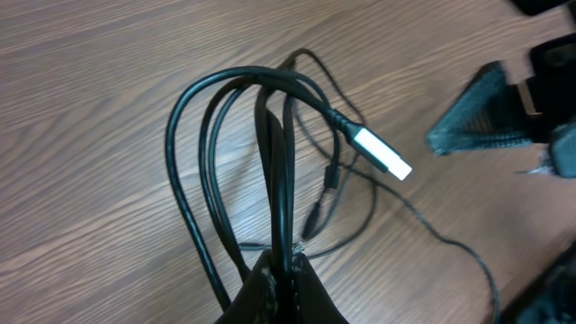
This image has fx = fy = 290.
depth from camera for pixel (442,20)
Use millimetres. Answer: approximately 497 mm
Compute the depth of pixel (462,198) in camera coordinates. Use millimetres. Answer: approximately 424 mm
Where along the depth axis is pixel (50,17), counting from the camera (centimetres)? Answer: approximately 34.8 cm
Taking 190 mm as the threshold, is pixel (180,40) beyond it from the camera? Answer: yes
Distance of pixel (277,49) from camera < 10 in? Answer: no
